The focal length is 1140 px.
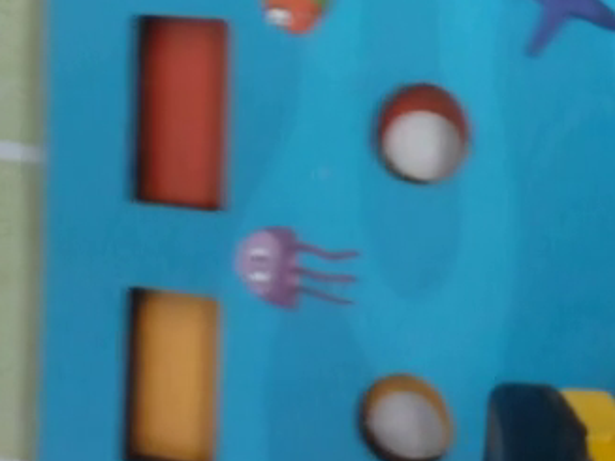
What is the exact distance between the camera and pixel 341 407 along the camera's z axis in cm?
14.5

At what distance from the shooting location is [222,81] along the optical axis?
14.8 cm

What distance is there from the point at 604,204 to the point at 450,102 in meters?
0.022

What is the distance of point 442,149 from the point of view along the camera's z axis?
139 mm

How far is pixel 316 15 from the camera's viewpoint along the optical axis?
0.140m

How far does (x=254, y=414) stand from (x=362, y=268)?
0.080ft

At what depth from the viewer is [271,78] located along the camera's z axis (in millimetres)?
143

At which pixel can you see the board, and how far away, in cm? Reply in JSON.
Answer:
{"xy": [559, 202], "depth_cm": 13.3}

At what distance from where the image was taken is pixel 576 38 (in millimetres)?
130

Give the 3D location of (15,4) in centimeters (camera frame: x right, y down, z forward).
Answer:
(-4.1, -3.2, 16.0)

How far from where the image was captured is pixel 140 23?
14.9 centimetres

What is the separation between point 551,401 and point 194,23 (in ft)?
0.226

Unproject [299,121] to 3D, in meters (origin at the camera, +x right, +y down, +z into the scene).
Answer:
(-0.001, -0.014, 0.142)

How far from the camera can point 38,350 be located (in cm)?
16.6
